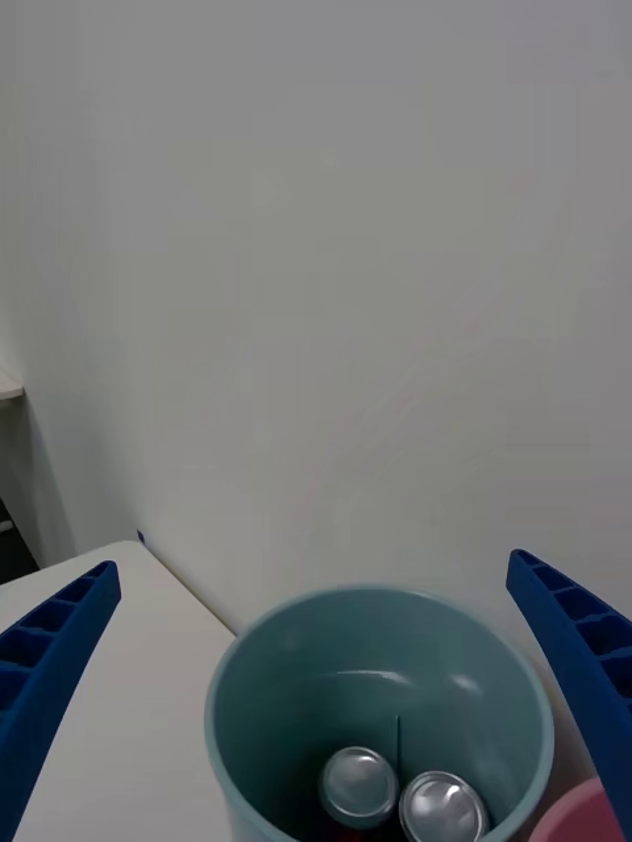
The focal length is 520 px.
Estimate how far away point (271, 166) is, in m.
0.373
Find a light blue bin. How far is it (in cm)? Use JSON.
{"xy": [379, 684], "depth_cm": 34.2}
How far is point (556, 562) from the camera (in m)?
0.272
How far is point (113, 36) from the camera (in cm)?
51.1
